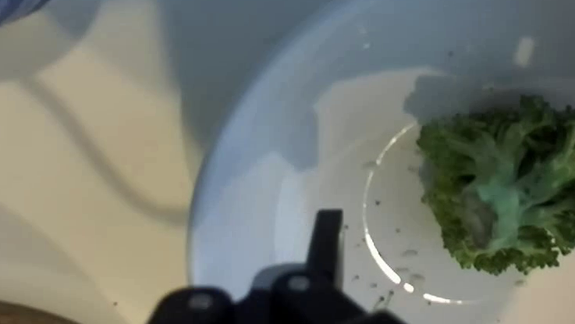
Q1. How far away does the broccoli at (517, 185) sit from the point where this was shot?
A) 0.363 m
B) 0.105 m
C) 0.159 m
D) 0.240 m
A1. C) 0.159 m

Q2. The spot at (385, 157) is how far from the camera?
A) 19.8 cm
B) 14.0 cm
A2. A) 19.8 cm

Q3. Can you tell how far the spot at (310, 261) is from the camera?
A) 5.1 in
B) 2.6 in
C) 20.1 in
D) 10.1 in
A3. A) 5.1 in

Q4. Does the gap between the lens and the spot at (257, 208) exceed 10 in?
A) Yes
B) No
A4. B) No

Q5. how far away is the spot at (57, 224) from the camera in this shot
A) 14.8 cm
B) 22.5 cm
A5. B) 22.5 cm

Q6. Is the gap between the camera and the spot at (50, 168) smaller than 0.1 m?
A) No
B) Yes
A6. A) No

